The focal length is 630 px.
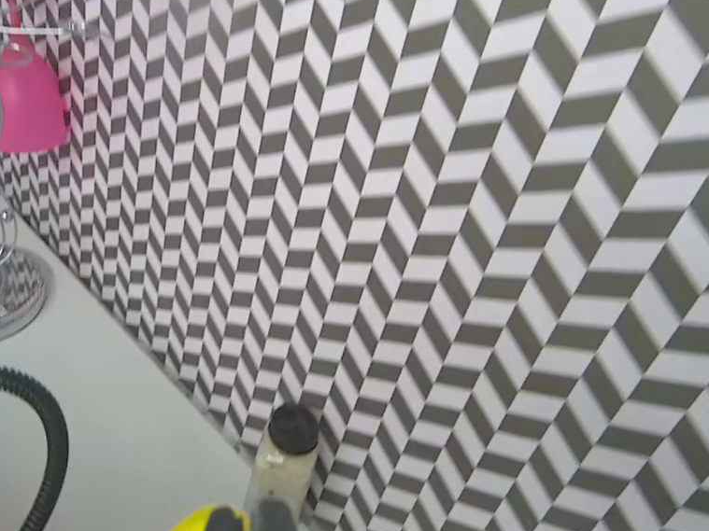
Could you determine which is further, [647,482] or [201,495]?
[201,495]

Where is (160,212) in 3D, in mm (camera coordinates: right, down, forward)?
(-201, -50, 629)

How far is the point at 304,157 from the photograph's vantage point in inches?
19.66

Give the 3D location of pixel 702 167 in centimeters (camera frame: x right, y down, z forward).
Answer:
(16.5, -4.9, 36.3)

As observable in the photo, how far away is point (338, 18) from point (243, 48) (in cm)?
9.8

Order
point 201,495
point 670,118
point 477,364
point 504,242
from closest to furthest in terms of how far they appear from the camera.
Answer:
1. point 670,118
2. point 504,242
3. point 477,364
4. point 201,495

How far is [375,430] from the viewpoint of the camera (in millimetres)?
568

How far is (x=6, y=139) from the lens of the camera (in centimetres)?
64.9

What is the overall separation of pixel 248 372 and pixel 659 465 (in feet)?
1.108

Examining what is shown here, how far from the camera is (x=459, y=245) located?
1.493 feet

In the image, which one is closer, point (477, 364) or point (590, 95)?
point (590, 95)

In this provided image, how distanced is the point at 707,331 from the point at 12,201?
77.9cm

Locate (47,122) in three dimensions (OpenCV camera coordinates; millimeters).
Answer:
(-351, -151, 655)

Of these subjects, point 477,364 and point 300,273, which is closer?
point 477,364

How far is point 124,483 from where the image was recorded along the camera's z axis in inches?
24.01

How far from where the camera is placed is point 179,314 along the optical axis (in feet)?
2.195

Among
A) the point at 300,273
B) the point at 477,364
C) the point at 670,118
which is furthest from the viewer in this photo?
the point at 300,273

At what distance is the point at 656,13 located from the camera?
1.120 ft

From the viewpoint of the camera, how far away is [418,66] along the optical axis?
16.39 inches

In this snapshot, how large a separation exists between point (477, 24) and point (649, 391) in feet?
0.721

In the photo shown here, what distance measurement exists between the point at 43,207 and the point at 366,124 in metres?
0.513

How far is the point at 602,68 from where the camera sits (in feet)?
1.194

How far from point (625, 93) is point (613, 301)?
0.375ft
